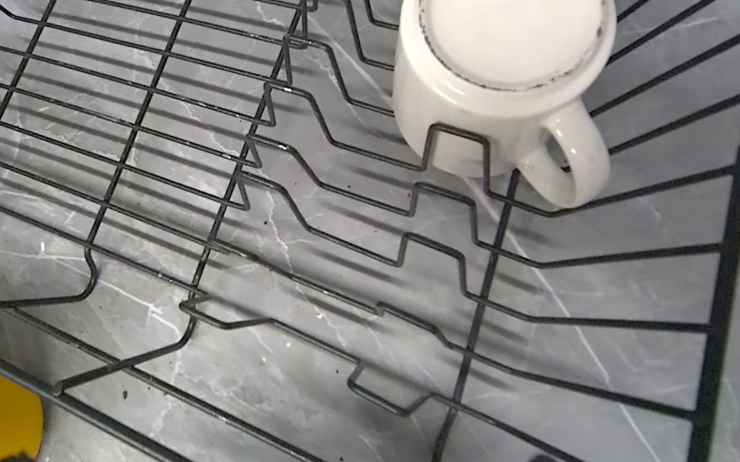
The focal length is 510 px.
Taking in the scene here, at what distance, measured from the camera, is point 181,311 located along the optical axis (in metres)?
0.301

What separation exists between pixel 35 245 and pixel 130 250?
0.073 metres

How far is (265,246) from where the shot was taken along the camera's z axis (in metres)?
0.309

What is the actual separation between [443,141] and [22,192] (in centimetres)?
29.1

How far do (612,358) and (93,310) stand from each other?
293 millimetres

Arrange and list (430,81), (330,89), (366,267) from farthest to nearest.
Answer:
(330,89), (366,267), (430,81)

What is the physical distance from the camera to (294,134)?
323mm

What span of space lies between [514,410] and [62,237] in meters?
0.276

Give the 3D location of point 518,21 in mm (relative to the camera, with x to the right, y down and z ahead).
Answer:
(56, -78, 212)

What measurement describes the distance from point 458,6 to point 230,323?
197mm

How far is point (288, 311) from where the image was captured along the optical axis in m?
0.300

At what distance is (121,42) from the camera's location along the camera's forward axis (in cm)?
34.1

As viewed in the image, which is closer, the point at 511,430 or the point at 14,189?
the point at 511,430

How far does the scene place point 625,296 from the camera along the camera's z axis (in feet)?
0.973

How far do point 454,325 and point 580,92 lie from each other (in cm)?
13.4

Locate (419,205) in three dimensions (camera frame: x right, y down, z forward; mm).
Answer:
(26, -15, 310)

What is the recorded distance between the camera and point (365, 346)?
29.6cm

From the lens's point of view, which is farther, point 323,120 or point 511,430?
point 323,120

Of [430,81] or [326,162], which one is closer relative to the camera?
[430,81]

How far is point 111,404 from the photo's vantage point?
0.962ft

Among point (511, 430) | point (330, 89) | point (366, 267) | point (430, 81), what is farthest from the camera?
point (330, 89)

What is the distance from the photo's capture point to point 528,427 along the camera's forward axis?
0.936ft

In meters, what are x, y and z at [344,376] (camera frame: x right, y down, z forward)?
(-0.017, 0.075, 0.293)
